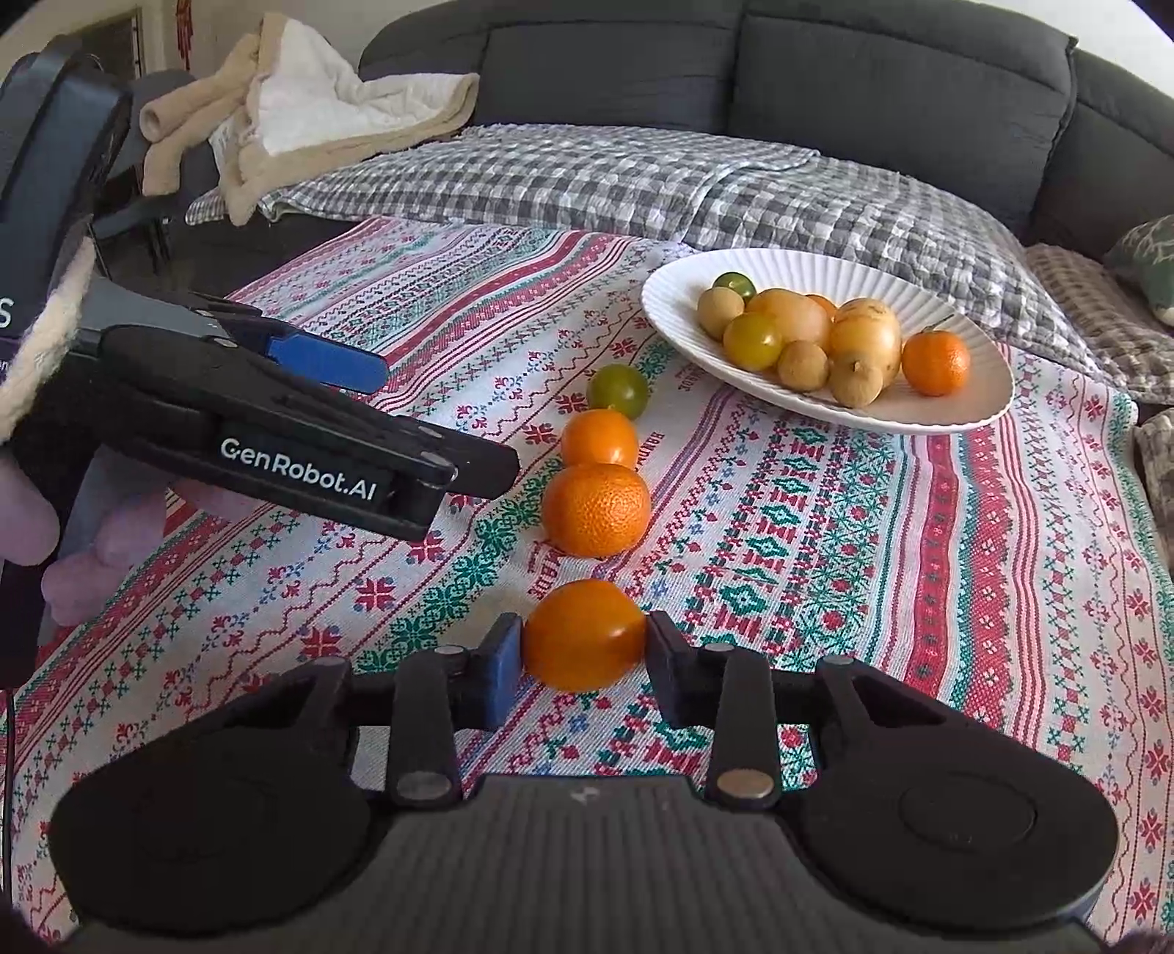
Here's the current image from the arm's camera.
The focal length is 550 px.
Please determine how far apart the orange at pixel (596, 508) and the patterned cloth at pixel (992, 568) are. Give it in m. Use a full sentence.
Answer: The estimated distance from the patterned cloth at pixel (992, 568) to the orange at pixel (596, 508) is 0.170 meters.
the orange at pixel (596, 508) or the white ribbed plate nearer to camera
Use a full sentence.
Answer: For the orange at pixel (596, 508) versus the white ribbed plate, closer to the camera is the orange.
Set the gripper width for the orange at pixel (596, 508): how wide is it (m)? Use a full sentence.
Answer: Side to side, the width of the orange at pixel (596, 508) is about 0.037 meters.
Compute the depth of the patterned cloth at pixel (992, 568) in camera coordinates. Give it in m. Use a full sentence.
Answer: Along the camera's viewing axis, the patterned cloth at pixel (992, 568) is 0.181 meters out.
